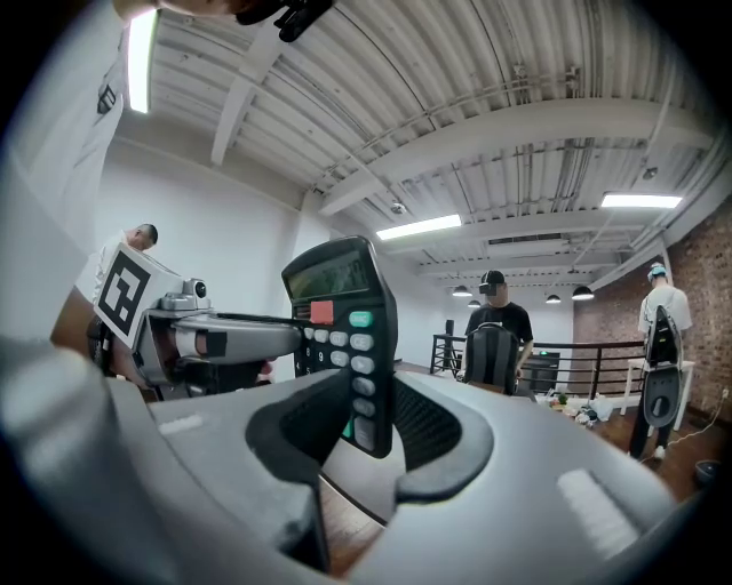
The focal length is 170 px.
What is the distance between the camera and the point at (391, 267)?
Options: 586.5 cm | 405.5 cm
405.5 cm
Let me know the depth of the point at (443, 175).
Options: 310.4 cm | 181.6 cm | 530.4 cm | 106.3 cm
181.6 cm
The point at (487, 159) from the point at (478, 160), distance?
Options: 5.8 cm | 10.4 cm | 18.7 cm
10.4 cm
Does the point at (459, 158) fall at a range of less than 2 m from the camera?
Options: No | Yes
Yes
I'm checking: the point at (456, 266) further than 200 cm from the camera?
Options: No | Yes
Yes
